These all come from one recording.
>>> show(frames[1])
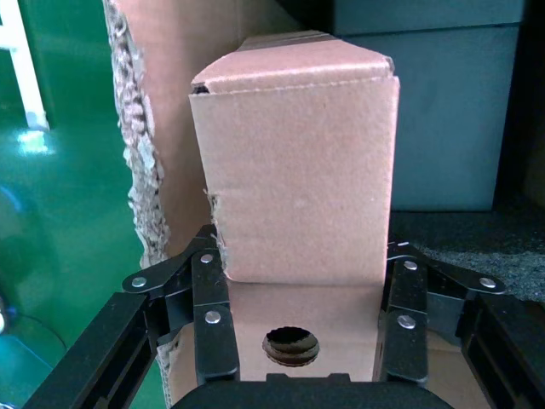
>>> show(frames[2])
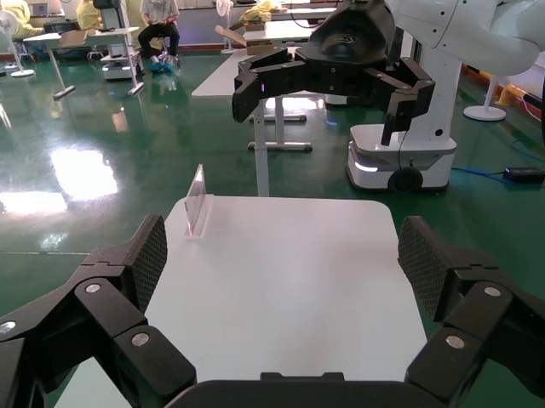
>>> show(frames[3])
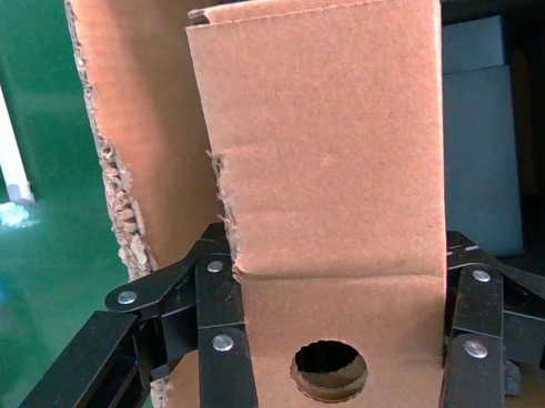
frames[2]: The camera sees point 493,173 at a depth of 226.4 centimeters.
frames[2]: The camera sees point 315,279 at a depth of 69.9 centimeters.
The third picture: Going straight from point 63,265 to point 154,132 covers 36.8 centimeters.
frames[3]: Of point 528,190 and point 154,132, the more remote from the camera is point 528,190.
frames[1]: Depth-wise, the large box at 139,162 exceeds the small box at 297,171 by 8.2 centimeters.
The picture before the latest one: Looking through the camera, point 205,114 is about 346.9 centimeters away.
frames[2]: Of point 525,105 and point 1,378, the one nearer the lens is point 1,378.
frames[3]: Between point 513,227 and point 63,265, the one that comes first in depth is point 513,227.
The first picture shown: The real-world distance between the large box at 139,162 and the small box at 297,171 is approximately 11.3 centimeters.
